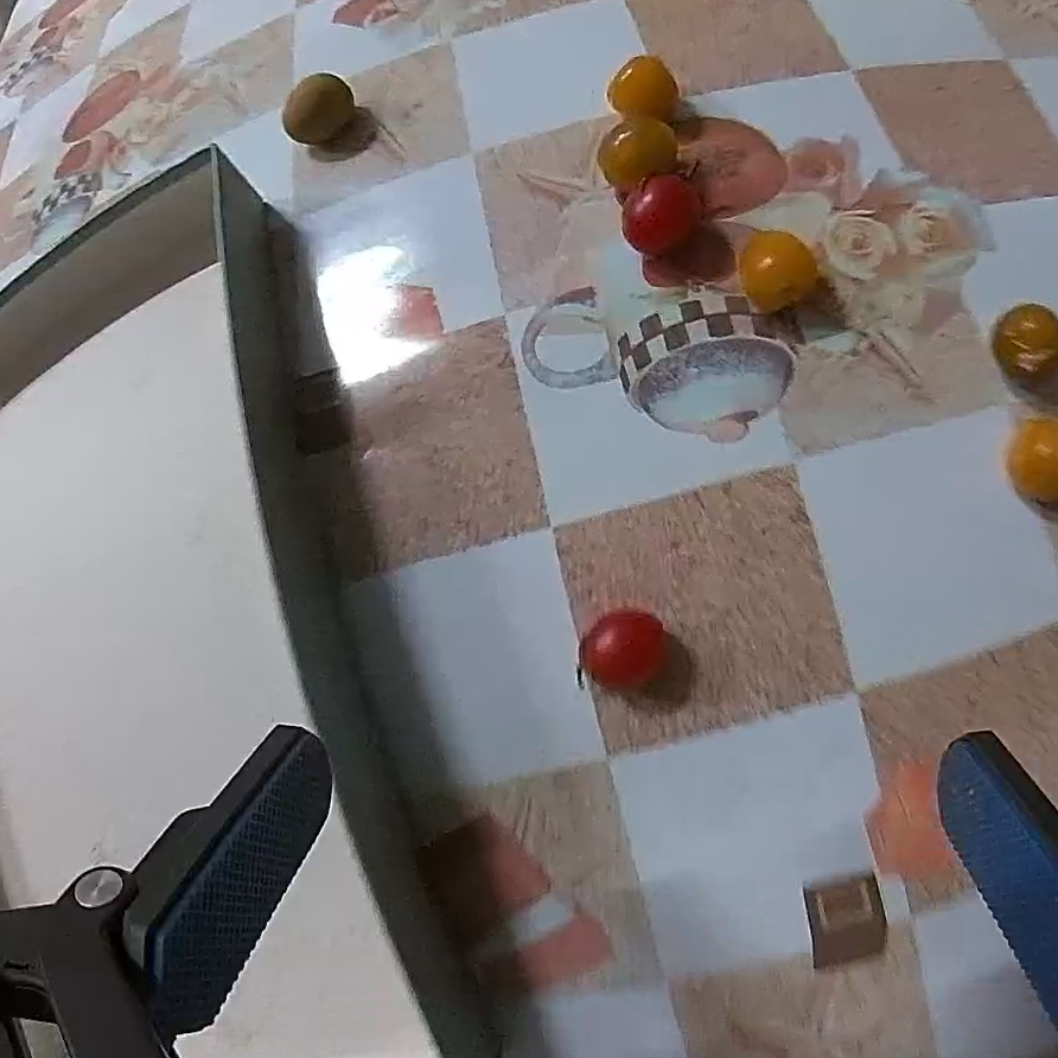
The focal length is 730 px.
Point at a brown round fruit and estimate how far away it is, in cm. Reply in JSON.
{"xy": [1027, 341], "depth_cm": 17.0}
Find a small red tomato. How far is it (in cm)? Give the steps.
Location: (625, 645)
Edges: (579, 648), (665, 648)
Span in the image = 665 - 579 = 86 px
Physical span ~ 2.1 cm
Depth = focal length * physical span / span in the image = 730 * 2.1 / 86 = 17.8 cm
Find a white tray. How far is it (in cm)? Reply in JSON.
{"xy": [112, 603], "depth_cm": 19.6}
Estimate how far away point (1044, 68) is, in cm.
20.5
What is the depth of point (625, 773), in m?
0.181
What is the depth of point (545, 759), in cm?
18.3
